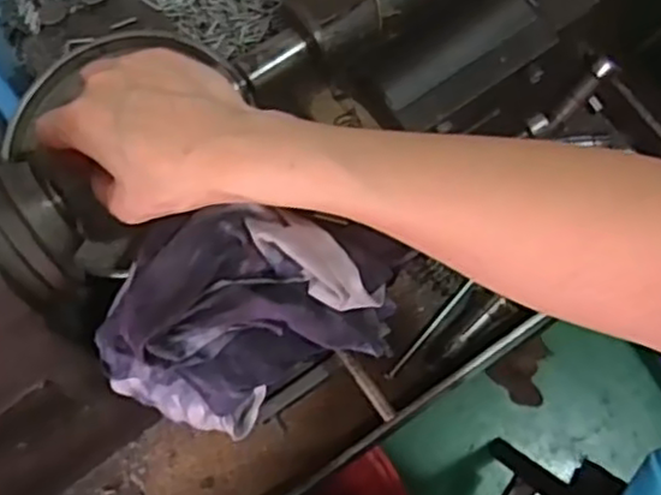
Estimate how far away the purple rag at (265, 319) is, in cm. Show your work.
Endpoints: (97, 329), (389, 329)
Physical span ≈ 14.2 cm
Span in pixels = 389 - 97 = 292 px
Focal length ≈ 760 px
Depth = focal length × physical span / span in pixels = 760 × 14.2 / 292 = 37.0 cm
